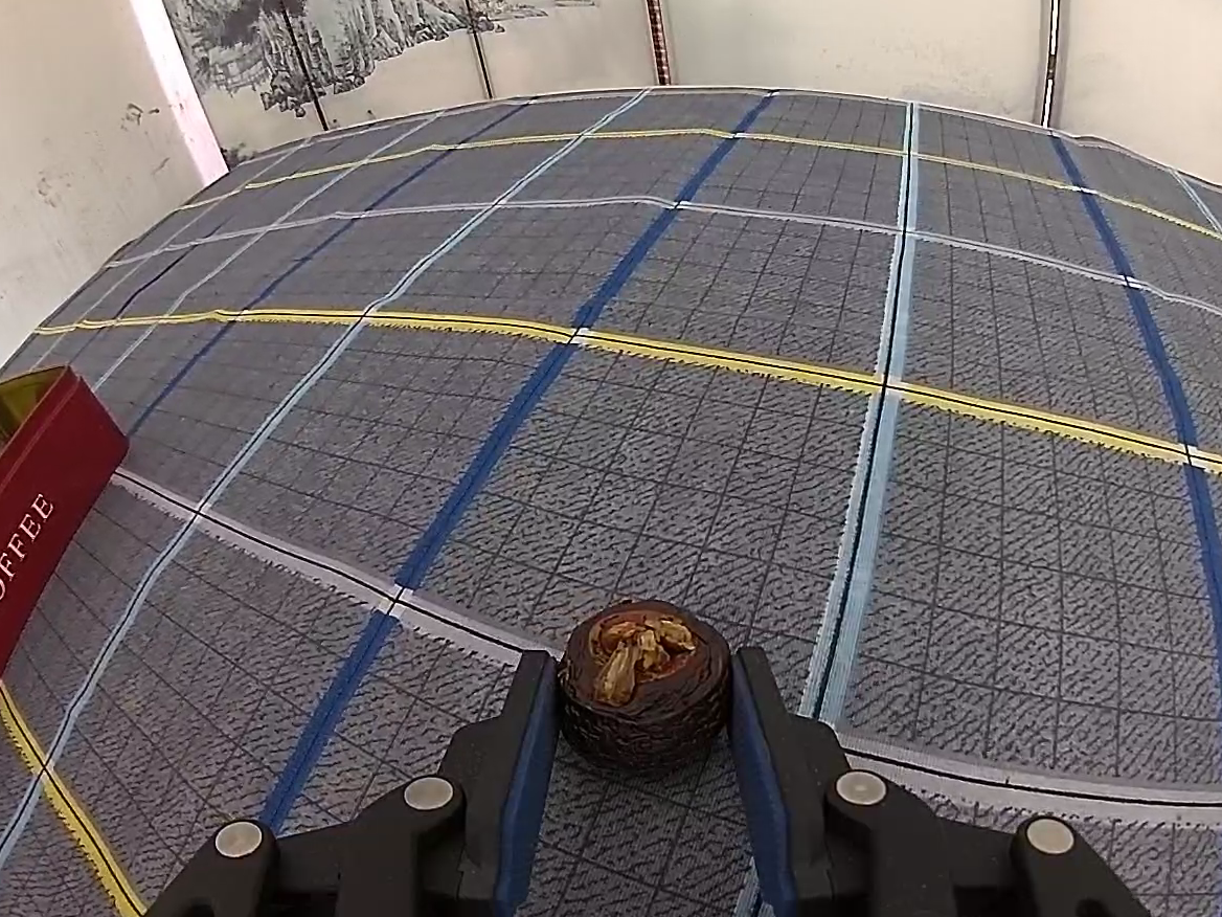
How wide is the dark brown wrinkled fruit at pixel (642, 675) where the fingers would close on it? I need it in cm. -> Roughly 3.1 cm.
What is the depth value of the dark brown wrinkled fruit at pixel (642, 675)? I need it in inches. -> Roughly 4.4 in.
